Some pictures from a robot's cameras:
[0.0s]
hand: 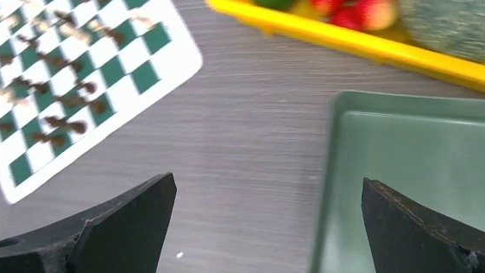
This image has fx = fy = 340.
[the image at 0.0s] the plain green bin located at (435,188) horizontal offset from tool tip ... right: 156 millimetres
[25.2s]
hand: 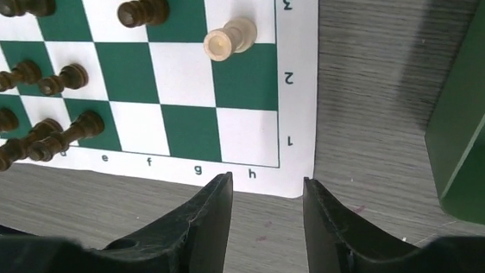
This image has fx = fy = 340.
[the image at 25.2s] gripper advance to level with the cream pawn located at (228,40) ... 45 millimetres
